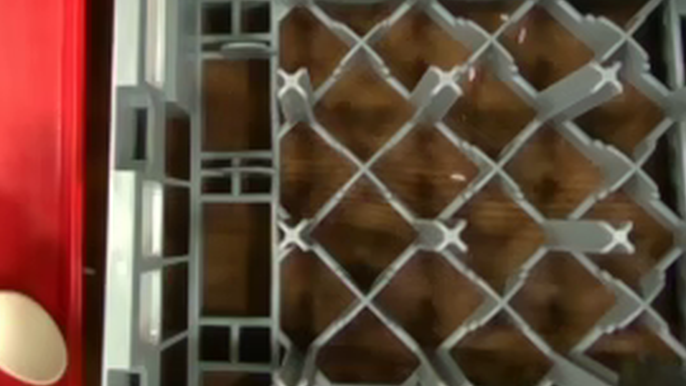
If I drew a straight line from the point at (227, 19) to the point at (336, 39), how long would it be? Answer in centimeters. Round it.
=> 5 cm.
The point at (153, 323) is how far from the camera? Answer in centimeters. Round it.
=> 29 cm.
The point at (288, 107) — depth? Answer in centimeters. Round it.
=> 35 cm.
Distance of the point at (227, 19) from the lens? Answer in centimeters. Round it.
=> 37 cm.
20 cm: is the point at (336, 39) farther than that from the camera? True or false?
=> True.
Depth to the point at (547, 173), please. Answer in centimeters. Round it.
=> 37 cm.
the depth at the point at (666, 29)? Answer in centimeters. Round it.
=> 36 cm.
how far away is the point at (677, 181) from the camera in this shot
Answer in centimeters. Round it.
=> 36 cm.
